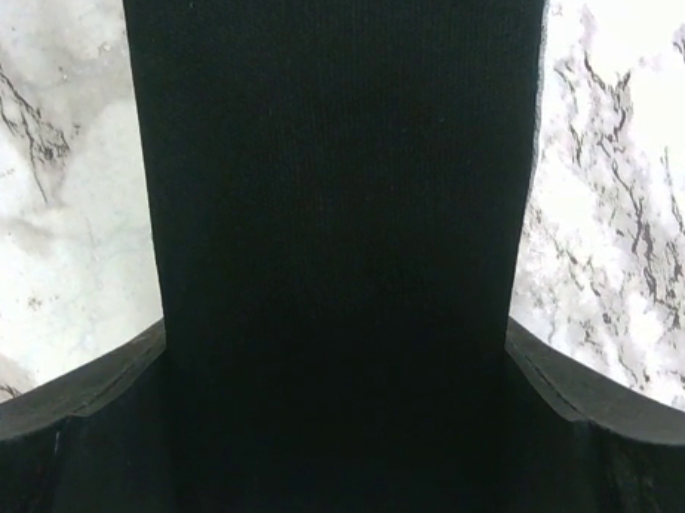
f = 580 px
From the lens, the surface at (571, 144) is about 13.8 cm away.
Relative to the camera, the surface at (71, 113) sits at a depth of 14.7 cm.
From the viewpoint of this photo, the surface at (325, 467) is 11.2 cm away.
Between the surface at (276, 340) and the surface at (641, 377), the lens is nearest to the surface at (276, 340).
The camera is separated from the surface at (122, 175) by 15.2 cm.
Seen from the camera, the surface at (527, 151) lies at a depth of 9.2 cm.
